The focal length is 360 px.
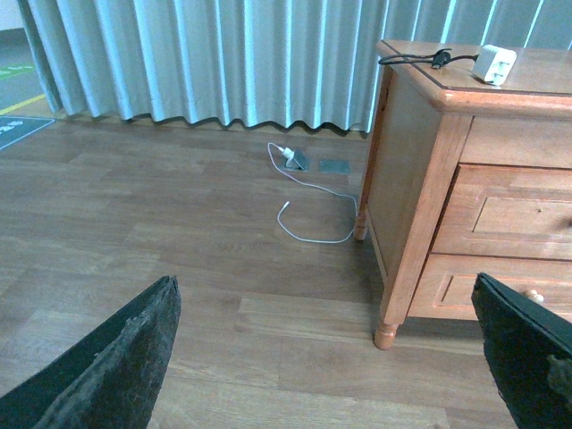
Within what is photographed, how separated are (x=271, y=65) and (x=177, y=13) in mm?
435

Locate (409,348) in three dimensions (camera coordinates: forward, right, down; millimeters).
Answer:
(726, 254, 263)

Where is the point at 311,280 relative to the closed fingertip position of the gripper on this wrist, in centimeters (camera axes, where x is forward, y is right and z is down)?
(78.8, 5.4, 13.2)

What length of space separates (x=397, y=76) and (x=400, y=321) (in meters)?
0.451

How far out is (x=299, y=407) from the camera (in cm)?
61.9

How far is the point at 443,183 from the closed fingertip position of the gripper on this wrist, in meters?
0.427

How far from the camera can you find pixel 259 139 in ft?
5.351

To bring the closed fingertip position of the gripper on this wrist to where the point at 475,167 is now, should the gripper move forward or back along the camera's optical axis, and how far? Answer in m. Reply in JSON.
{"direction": "forward", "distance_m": 0.353}

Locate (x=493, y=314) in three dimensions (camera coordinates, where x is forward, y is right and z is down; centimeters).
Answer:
(8.8, 5.2, 2.4)

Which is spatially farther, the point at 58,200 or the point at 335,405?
the point at 58,200

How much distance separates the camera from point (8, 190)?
1.170 m

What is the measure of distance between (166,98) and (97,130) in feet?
1.136

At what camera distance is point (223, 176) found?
1.320m

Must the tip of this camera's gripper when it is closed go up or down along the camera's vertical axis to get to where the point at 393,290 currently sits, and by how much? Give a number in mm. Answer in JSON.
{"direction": "down", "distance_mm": 100}

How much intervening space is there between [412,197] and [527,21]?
4.227ft

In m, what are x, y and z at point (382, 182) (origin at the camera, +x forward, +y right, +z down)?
(0.784, 0.212, -0.081)

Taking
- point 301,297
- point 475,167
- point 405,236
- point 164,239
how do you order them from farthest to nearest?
point 164,239 > point 301,297 > point 405,236 > point 475,167

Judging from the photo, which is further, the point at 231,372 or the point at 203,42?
the point at 203,42

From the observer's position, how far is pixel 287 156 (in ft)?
4.745

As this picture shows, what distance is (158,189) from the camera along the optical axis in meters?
1.222

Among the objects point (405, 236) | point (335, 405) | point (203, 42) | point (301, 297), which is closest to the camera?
point (405, 236)

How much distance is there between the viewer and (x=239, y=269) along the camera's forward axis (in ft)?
2.993

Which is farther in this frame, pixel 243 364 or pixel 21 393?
pixel 243 364

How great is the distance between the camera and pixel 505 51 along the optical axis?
1.389 ft

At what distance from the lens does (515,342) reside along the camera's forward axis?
3.18 inches

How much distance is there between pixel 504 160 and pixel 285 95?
131.4 centimetres

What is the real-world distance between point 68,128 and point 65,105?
12.4 cm
